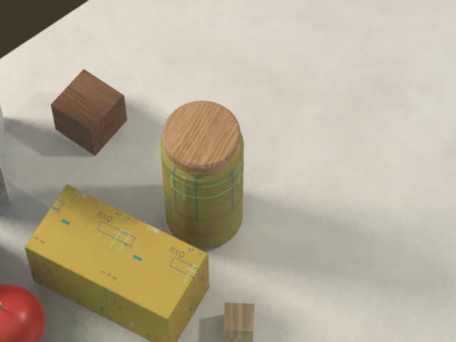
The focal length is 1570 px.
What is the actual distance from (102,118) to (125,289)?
178mm

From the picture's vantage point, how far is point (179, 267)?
50.16 inches

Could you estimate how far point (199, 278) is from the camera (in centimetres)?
129.0

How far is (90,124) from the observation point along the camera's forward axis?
136.7cm

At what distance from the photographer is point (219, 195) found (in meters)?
1.272

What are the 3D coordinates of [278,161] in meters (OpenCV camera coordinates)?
(0.045, -0.009, 1.401)

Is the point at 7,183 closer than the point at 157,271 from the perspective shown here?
No

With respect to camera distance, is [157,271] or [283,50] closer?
[157,271]

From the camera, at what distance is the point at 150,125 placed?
1.419 metres

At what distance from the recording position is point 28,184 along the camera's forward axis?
1391mm

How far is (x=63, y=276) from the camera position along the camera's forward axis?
4.243 feet

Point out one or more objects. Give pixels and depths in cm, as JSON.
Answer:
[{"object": "box", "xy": [118, 266], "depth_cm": 127.5}, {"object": "cube", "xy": [239, 322], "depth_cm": 130.1}]

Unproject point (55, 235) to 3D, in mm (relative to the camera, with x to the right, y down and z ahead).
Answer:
(-141, 53, 1288)

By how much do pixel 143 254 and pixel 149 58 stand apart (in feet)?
0.801

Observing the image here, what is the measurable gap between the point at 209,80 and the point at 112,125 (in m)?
0.106

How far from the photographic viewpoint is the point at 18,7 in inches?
81.36

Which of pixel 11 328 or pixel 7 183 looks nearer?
pixel 11 328

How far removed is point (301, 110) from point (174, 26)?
0.147 m
